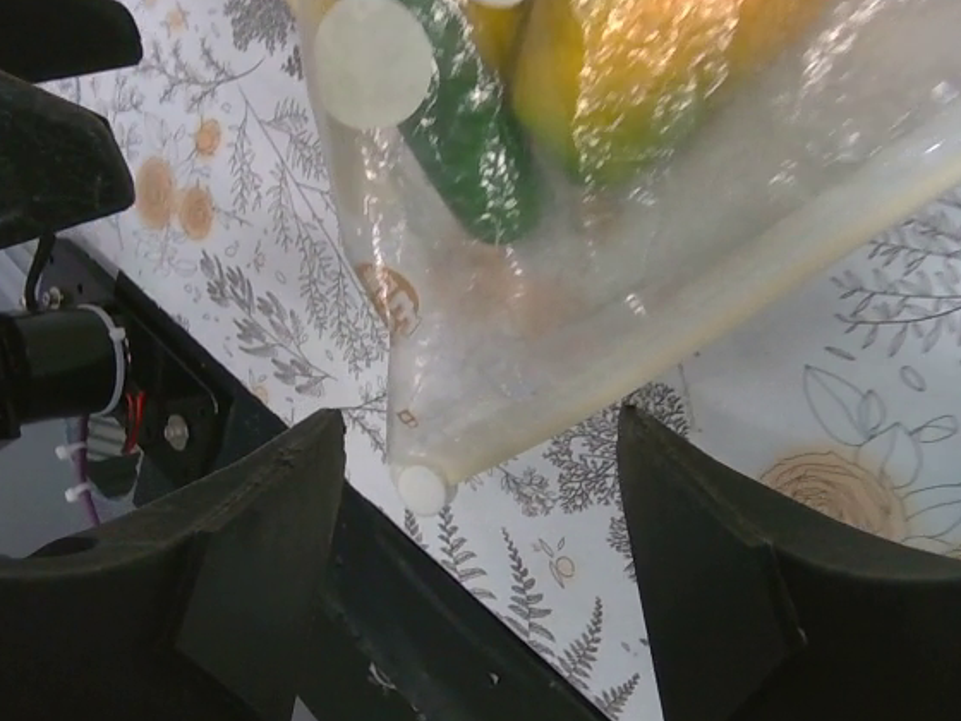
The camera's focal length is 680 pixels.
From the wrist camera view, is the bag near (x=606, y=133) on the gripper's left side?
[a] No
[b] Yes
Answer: a
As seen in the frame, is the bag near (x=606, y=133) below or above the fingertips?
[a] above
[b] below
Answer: a
